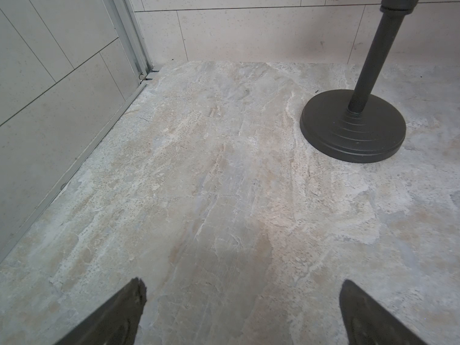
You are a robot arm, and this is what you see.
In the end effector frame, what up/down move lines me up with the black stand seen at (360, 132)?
2.1 centimeters up
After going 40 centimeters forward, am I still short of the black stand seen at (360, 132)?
No
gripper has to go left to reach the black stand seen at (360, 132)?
No
